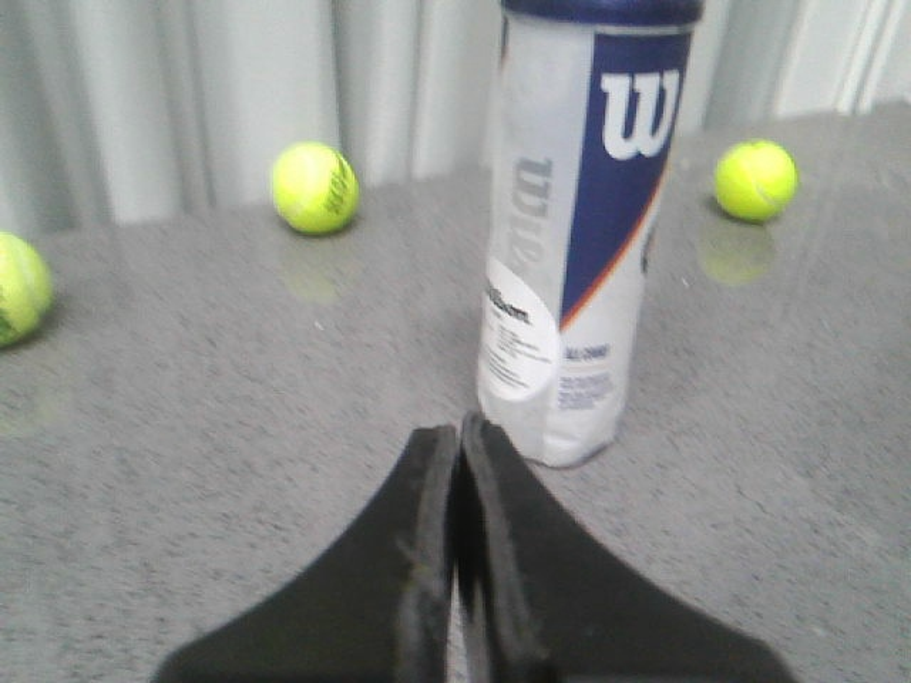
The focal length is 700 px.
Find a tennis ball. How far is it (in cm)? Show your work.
Position in the image: (315, 184)
Edge pixels: (315, 143), (315, 232)
Size in the image = 232 - 143 = 89 px
Actual size ≈ 6.8 cm
Distance from the camera = focal length · actual size / size in the image = 700 · 6.8 / 89 = 53.5 cm
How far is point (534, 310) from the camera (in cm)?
29.6
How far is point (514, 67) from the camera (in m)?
0.26
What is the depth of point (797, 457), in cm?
36.4
